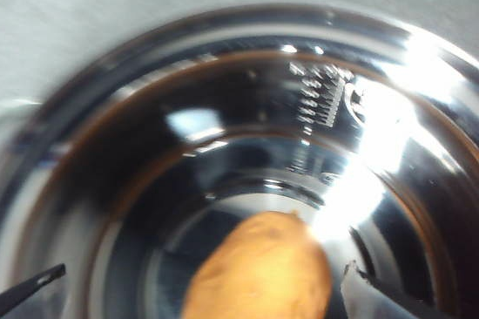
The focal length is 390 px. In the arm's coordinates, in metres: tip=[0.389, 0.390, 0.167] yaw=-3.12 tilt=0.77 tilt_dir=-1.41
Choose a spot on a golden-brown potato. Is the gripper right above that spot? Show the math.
Golden-brown potato: pixel (257, 300)
Going straight down, the gripper lands at: (217, 291)
Offset right in the image ≈ 0.017 m
Offset up in the image ≈ -0.003 m
Image right, in the arm's axes = (cos(yaw), sin(yaw)) = (cos(-3.12), sin(-3.12)) = (-1.000, -0.022)
Image up, in the arm's axes = (-sin(yaw), cos(yaw)) = (0.022, -1.000)
Move = offset right × image right + offset up × image up = 0.017 × (-1.000, -0.022) + (-0.003) × (0.022, -1.000) = (-0.017, 0.003) m
Goal = tip + move = (0.389, 0.390) + (-0.017, 0.003) = (0.372, 0.393) m
Length of the move = √((-0.017)² + 0.003²) = 0.017 m
Lined up (within 0.02 m)? 0.017 < 0.02, so yes
